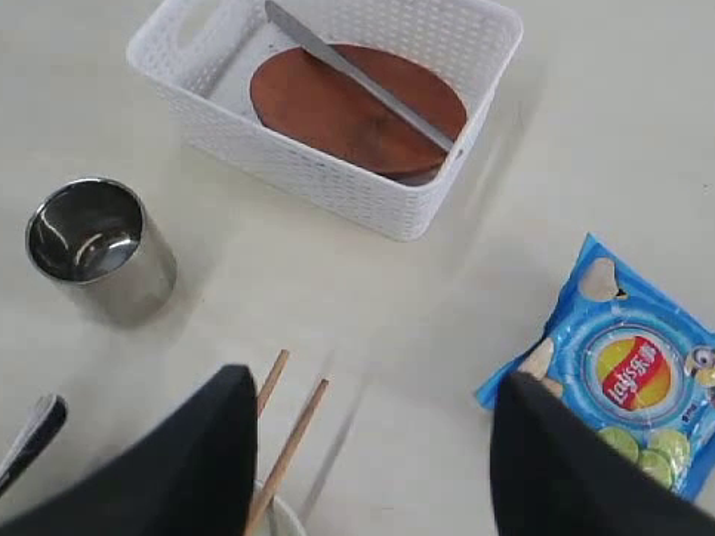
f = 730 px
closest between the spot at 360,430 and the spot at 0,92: the spot at 360,430
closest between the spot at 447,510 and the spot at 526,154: the spot at 447,510
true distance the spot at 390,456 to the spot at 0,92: 40 centimetres
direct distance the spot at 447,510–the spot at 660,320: 16 centimetres
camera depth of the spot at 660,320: 42 centimetres
